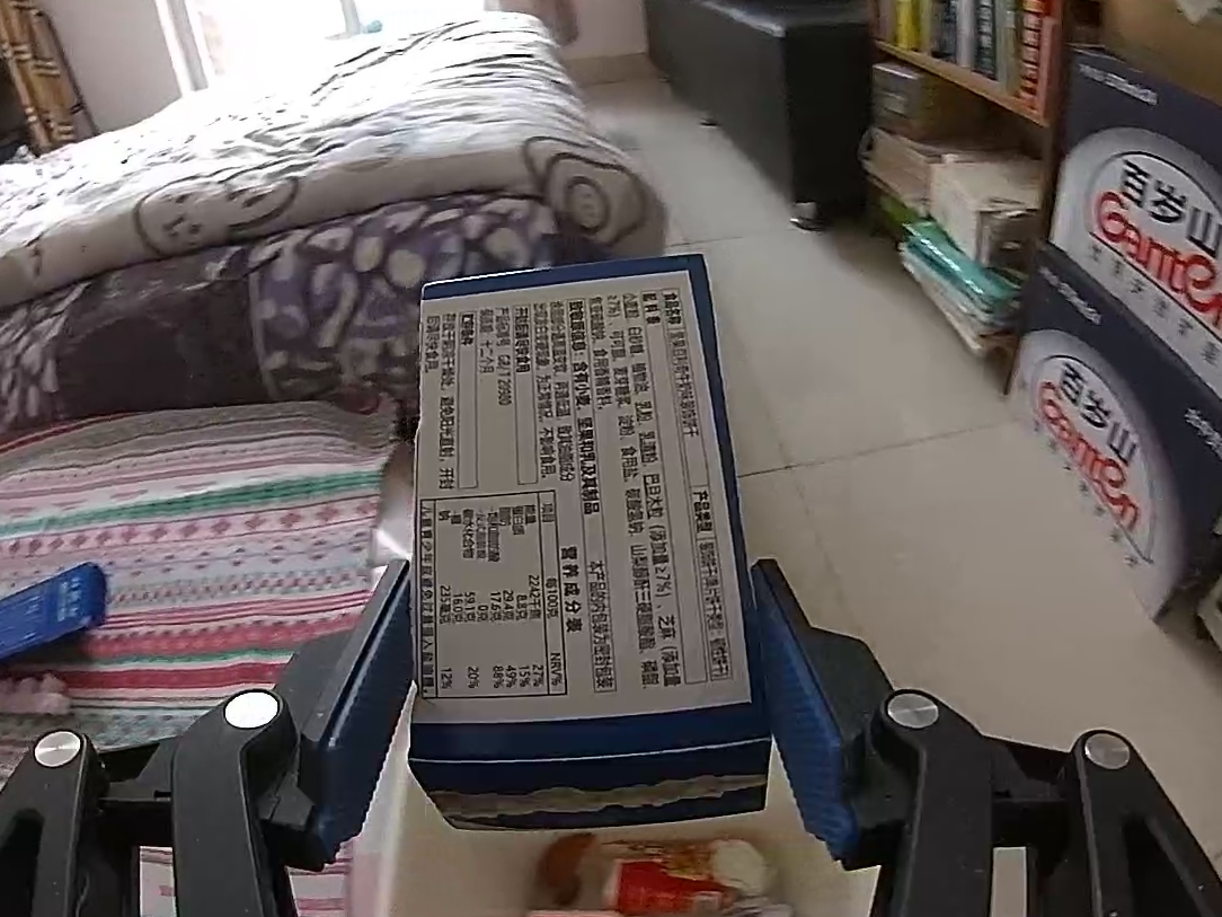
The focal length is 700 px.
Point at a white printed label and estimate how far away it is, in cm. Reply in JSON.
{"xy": [577, 482], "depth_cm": 11.5}
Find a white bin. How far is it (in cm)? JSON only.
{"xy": [391, 910], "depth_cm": 23.7}
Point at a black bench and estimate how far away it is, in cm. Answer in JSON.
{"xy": [758, 53], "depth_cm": 111.6}
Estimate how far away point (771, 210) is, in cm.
131.4
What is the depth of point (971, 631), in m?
0.570
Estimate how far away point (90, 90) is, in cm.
209.8
